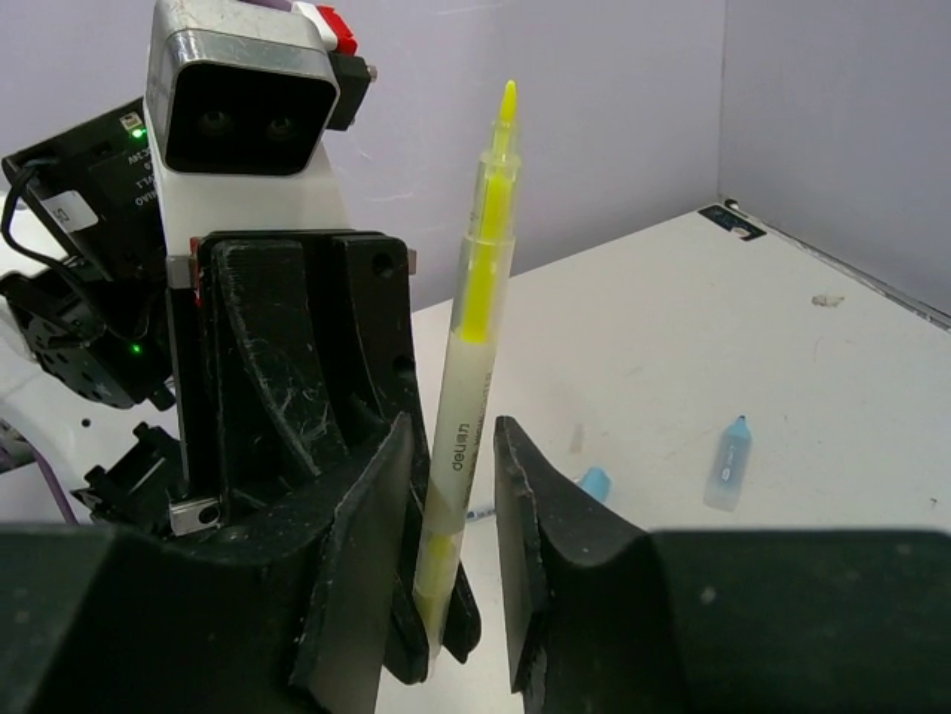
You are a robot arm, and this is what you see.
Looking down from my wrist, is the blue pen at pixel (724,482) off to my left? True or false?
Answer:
False.
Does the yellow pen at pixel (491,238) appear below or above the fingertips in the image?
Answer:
The yellow pen at pixel (491,238) appears above the fingertips in the image.
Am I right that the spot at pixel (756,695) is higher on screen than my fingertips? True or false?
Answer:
False.
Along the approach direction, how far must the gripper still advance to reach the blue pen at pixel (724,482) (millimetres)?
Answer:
149 mm.
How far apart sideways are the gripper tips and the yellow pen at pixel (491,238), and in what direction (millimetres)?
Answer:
Roughly 9 mm right for the yellow pen at pixel (491,238).
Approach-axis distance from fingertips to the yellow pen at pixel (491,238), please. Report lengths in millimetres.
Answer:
5 mm in the pointing direction.
